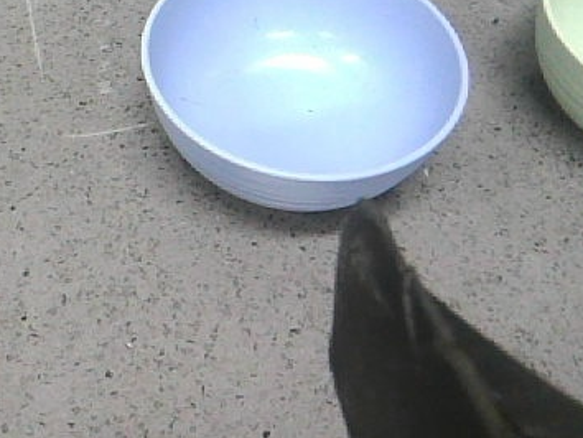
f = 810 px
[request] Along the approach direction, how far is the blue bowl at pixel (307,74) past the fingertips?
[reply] Still 0.27 meters.
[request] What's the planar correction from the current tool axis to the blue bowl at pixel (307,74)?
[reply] You'd move 0.07 meters right and 0.04 meters down.
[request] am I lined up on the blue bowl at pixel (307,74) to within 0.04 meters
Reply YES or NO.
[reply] NO
